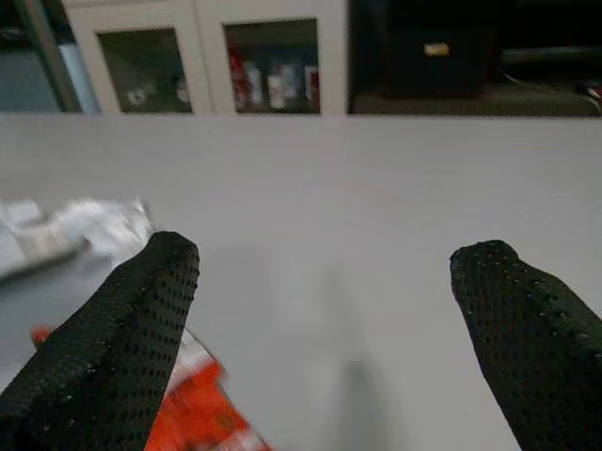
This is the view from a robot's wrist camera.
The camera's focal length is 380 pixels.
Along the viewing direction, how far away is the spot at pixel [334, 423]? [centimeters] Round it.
It's 15 cm away.
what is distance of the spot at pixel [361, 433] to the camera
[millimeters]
148 mm or so.
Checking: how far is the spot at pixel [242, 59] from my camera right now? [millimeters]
Depth: 1048 mm.
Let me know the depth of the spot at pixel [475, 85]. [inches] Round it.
36 in or so.
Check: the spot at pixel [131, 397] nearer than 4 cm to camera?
No
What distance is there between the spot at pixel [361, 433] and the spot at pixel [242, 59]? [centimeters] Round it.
Somewhere around 106 cm.
